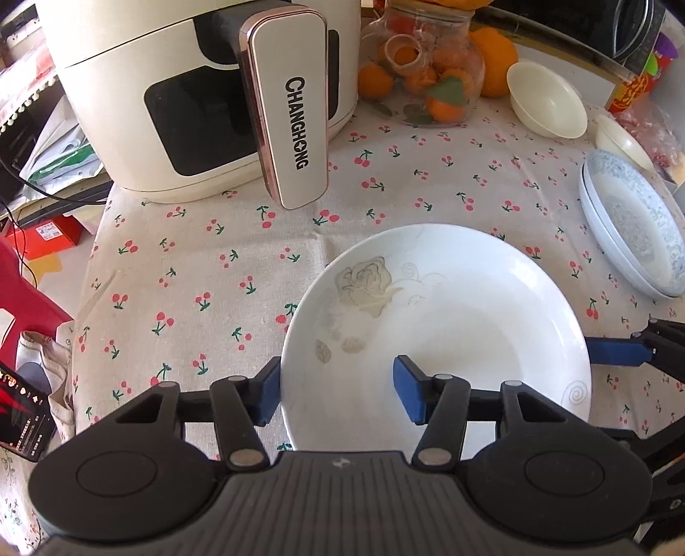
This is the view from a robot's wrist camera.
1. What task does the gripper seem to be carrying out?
picking up or placing a plate
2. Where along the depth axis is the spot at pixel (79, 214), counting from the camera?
19.7 in
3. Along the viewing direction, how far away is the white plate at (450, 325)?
6.8 in
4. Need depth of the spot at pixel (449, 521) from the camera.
1.6 in
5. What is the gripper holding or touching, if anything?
a white plate with a floral design
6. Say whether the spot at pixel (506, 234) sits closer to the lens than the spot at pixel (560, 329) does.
no
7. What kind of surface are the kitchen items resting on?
They are on a table covered with a pale cloth printed with small red cherries.
